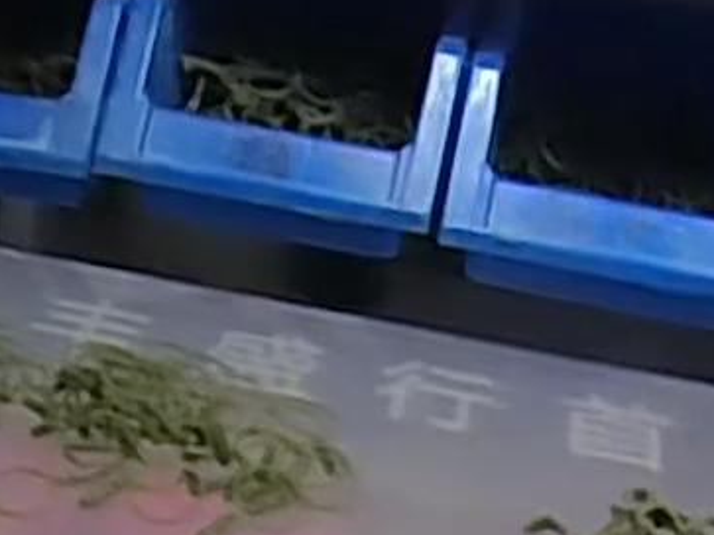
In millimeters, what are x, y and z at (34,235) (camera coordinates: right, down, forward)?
(-166, -17, 775)

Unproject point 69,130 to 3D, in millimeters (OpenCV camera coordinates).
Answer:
(-105, -50, 551)

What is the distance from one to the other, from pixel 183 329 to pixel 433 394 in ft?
0.287

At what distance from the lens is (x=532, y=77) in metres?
0.633

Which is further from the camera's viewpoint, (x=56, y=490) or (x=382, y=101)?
(x=382, y=101)

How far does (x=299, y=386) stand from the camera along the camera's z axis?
489 mm

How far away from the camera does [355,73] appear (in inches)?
23.98

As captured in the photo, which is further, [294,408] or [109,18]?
[109,18]

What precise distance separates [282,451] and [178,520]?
42 mm

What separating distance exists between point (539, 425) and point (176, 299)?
136 millimetres

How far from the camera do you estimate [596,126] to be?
0.626 meters

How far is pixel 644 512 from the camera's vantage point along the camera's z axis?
431 millimetres

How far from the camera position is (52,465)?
42.6 cm

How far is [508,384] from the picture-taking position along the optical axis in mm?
503

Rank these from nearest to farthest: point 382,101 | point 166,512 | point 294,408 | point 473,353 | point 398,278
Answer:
point 166,512 < point 294,408 < point 473,353 < point 382,101 < point 398,278

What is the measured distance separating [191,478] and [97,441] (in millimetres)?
31

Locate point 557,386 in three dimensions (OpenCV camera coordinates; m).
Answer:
(0.067, 0.040, 0.508)

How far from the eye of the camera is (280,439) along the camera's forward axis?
44.5 cm

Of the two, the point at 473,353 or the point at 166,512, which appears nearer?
the point at 166,512

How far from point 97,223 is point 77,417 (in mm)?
345

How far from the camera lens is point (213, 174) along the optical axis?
0.542 m

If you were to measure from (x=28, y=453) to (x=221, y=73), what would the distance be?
21.0 centimetres

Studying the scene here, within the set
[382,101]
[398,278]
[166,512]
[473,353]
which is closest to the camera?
[166,512]
